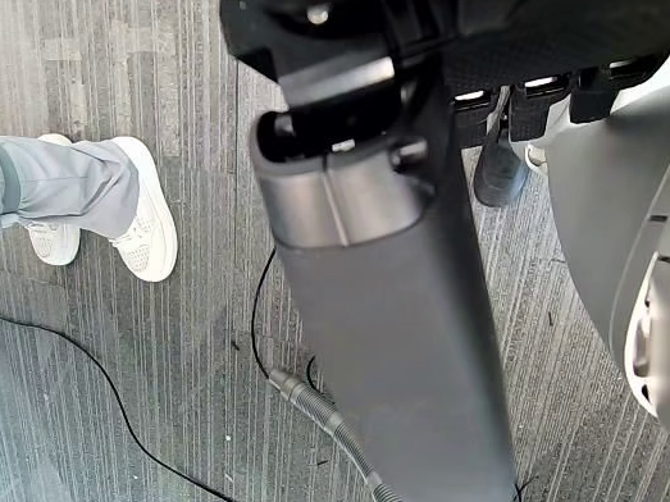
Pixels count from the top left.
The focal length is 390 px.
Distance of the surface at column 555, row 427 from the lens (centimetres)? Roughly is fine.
62cm.
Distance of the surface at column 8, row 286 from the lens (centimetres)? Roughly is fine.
86cm.
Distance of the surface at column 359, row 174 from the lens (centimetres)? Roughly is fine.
5cm.
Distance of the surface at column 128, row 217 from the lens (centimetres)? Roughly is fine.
72cm.
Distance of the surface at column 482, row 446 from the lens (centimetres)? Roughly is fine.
6cm.
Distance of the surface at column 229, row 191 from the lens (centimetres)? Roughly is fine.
70cm.
